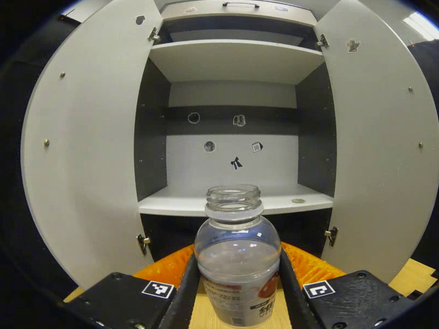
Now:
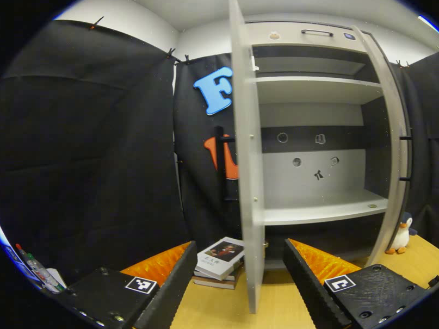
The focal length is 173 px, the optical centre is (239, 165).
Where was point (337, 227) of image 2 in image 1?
hidden
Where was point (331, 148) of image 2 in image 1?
[253, 132]
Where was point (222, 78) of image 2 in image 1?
hidden
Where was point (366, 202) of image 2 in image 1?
[292, 196]
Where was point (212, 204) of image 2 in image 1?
hidden
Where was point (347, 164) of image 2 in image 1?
[274, 152]
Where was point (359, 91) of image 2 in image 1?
[286, 60]
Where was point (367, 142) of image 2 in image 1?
[300, 127]
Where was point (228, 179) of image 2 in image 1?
hidden
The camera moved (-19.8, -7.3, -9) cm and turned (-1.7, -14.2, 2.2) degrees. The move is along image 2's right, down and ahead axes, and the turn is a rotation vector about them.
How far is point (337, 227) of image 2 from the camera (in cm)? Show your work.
Match in image 1: hidden, so can't triangulate
Depth ≈ 64.9 cm
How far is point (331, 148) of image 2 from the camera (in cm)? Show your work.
Match in image 1: (253, 132)
Lens distortion: too large to triangulate
Depth ≈ 64.8 cm
